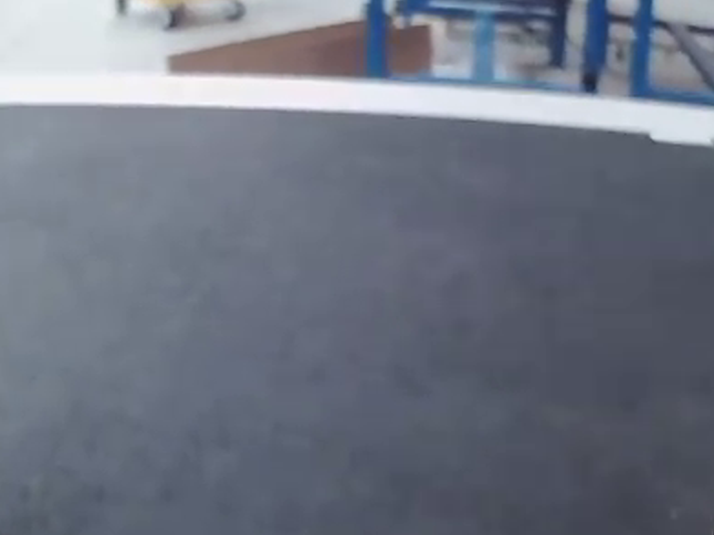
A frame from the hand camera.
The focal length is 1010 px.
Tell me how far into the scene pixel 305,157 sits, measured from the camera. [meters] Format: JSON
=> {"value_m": 0.857}
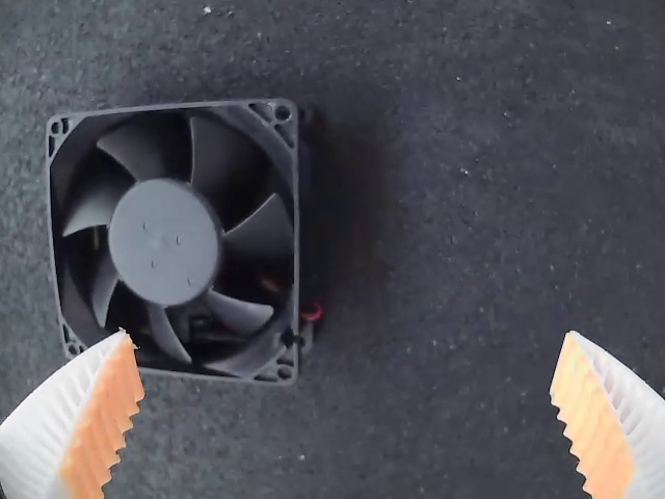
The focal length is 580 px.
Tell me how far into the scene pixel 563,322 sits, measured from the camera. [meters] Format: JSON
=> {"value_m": 0.202}
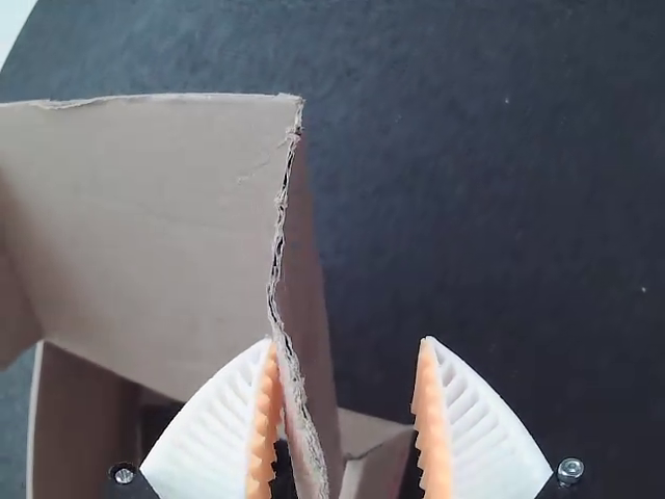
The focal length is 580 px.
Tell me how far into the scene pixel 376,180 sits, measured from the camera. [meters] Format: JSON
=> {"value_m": 0.303}
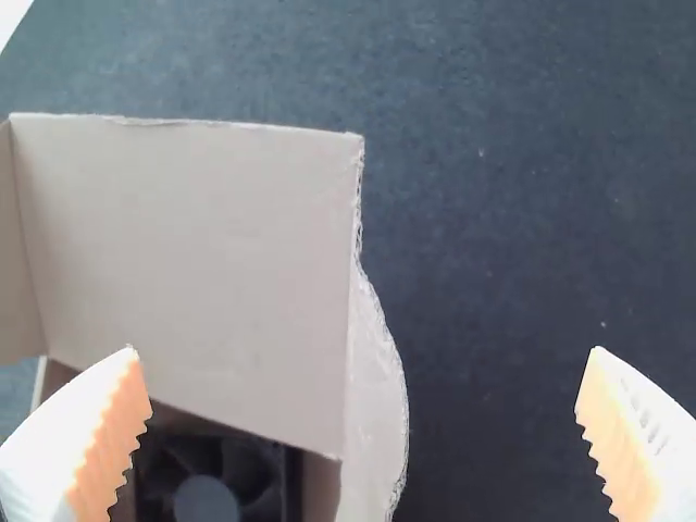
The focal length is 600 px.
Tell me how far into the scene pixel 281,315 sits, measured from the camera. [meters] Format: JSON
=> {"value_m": 0.205}
